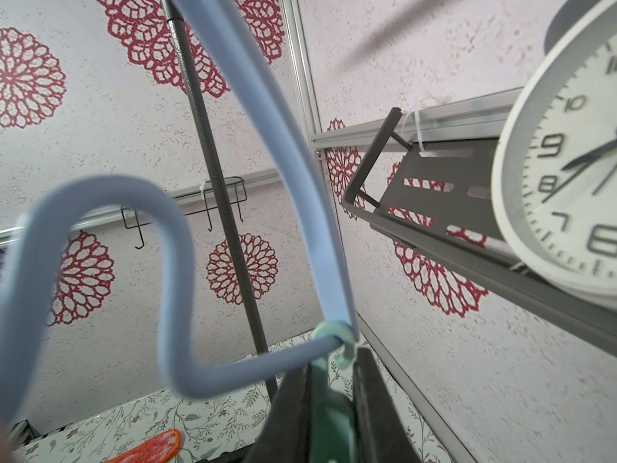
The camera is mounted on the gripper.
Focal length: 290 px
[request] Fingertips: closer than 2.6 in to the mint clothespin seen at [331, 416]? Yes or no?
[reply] yes
